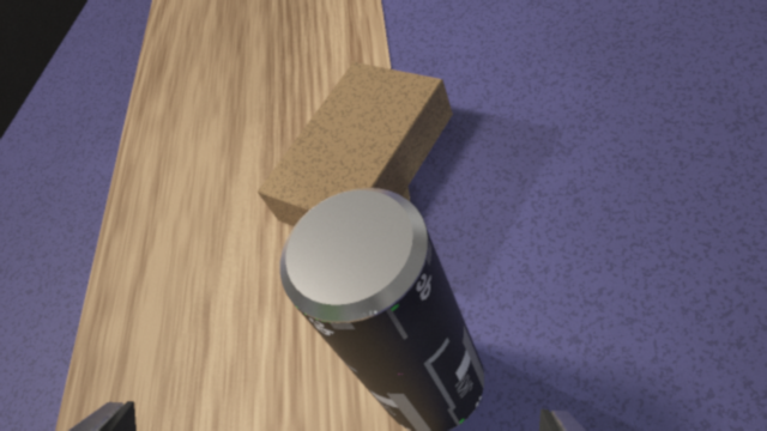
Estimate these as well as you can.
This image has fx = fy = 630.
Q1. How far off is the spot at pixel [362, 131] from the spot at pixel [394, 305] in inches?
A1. 7.9

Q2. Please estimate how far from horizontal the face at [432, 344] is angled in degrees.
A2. 90

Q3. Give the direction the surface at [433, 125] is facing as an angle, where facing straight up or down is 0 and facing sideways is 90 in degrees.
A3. 90

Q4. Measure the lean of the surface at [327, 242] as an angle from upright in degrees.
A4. 90

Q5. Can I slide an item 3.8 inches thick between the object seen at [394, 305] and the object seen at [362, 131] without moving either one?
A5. nope

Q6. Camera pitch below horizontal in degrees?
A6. 51

